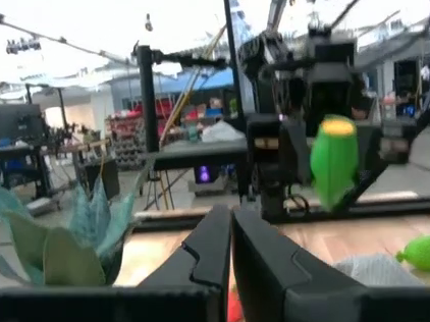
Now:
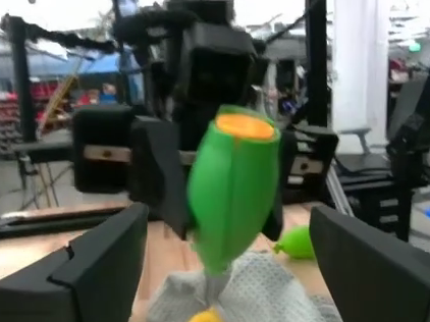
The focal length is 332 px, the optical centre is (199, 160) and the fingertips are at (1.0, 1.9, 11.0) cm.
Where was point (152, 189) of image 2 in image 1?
[291, 161]
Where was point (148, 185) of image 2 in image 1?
[289, 160]
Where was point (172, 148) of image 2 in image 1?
[302, 138]
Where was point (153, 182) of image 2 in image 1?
[292, 158]
